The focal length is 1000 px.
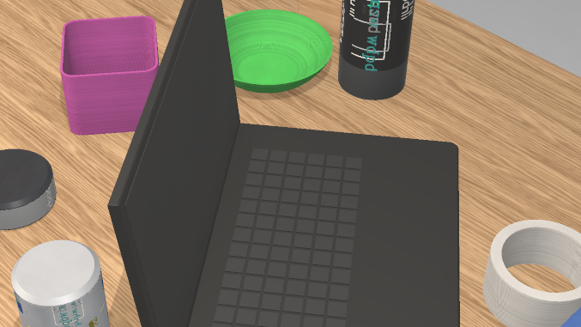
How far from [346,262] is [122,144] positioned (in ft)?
0.930

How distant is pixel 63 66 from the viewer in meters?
1.010

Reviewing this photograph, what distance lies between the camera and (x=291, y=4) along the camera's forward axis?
1238 millimetres

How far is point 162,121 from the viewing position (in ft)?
2.469

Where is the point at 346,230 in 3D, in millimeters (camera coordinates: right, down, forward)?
(52, 62, 931)

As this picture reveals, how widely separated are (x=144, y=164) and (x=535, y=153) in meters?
0.486

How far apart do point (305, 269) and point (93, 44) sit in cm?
37.6

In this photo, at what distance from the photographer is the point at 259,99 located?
3.592 feet

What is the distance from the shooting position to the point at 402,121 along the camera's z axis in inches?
42.19

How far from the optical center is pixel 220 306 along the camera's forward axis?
860 millimetres

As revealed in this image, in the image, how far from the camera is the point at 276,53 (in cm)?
115.3

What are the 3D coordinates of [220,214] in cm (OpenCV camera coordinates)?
(-6.7, 4.9, 94.5)

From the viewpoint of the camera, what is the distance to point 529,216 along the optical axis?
967 mm

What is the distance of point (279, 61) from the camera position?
114.2 centimetres

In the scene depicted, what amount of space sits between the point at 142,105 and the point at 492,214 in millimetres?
370

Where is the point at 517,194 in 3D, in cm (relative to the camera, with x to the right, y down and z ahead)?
(22.5, 3.0, 99.0)
